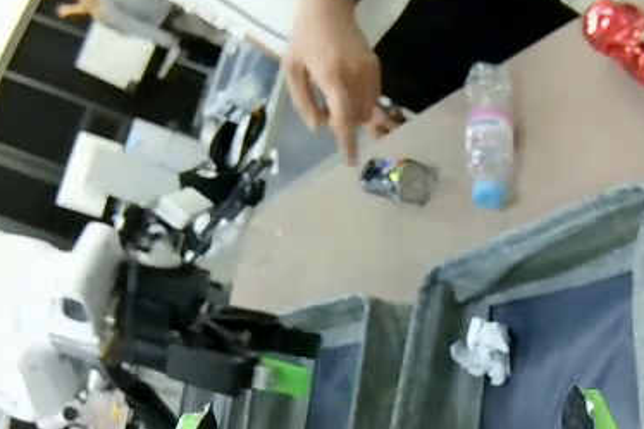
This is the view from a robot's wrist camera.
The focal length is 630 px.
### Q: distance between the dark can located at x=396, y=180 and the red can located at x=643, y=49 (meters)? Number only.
0.351

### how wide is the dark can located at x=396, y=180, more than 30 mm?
yes

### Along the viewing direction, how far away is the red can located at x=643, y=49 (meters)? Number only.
0.475

